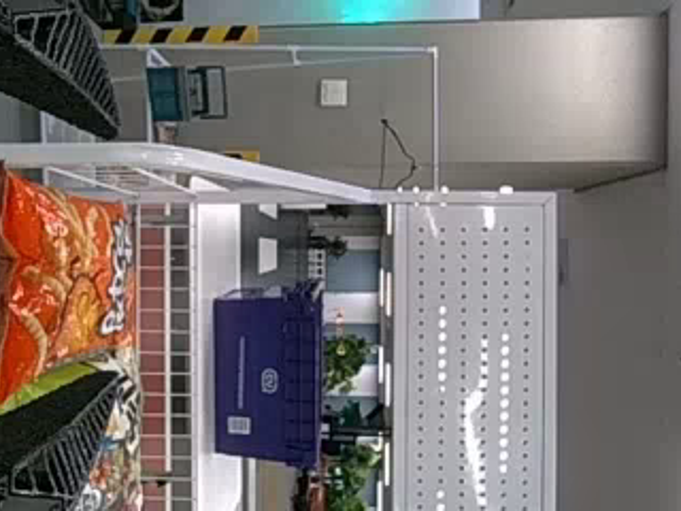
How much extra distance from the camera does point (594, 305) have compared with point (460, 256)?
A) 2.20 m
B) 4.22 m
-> A)
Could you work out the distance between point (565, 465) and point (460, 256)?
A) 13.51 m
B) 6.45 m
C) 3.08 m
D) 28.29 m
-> C)
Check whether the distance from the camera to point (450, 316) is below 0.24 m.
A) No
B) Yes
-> A)
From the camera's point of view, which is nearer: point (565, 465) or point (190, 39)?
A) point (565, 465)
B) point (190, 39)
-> B)
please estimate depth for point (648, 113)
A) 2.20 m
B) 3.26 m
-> A)
